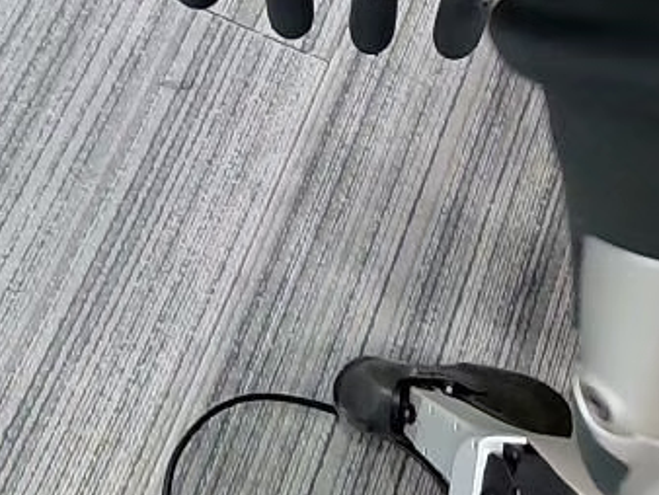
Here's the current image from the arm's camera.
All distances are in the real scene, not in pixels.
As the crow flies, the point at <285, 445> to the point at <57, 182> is 28.3 centimetres.
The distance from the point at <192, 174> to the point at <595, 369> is 45.3 centimetres.
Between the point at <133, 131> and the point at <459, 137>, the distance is 28.2 centimetres.
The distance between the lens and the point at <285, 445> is 49.3 centimetres.
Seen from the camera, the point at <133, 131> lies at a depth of 50.9 centimetres.
